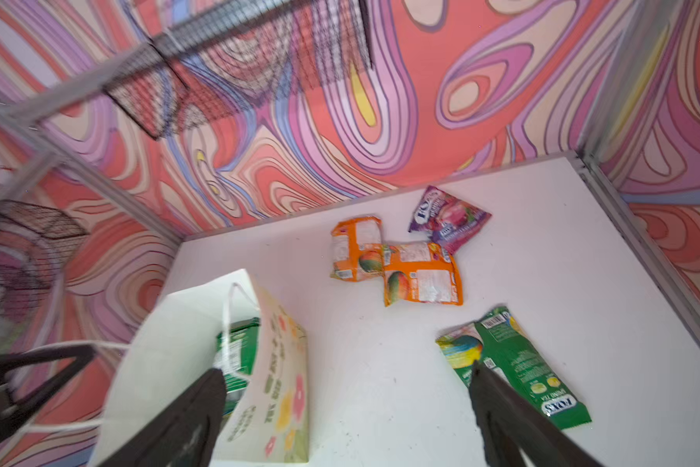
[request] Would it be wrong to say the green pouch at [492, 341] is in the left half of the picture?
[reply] yes
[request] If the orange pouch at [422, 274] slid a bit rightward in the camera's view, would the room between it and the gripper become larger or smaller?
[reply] larger
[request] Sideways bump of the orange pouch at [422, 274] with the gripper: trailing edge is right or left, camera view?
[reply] left
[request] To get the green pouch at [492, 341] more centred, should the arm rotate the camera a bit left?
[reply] no
